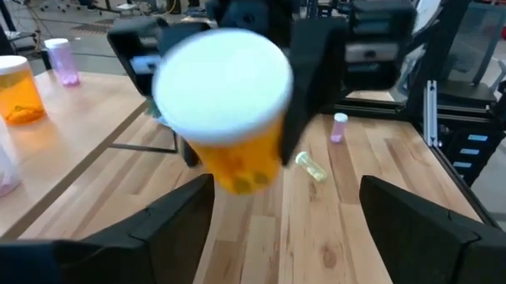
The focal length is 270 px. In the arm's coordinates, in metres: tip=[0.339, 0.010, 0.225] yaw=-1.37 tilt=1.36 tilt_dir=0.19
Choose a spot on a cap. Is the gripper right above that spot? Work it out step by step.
Cap: at (223, 82)
Spot straight below the gripper: below the picture
Offset right in the picture ~ -0.027 m
Offset up in the picture ~ 0.002 m
Picture right, in the arm's axes = (cos(yaw), sin(yaw)) = (cos(-1.37), sin(-1.37)) = (0.199, -0.980)
Picture up, in the arm's axes = (-sin(yaw), cos(yaw)) = (0.980, 0.199)
Move = offset right * picture right + offset up * picture up = -0.027 * (0.199, -0.980) + 0.002 * (0.980, 0.199) = (-0.003, 0.027) m
Target = tip + move = (0.339, 0.010) + (-0.003, 0.027) = (0.336, 0.037) m
Distance to move = sqrt((-0.003)**2 + 0.027**2) = 0.027 m
Lined up (within 0.02 m)? 0.027 >= 0.02, so no
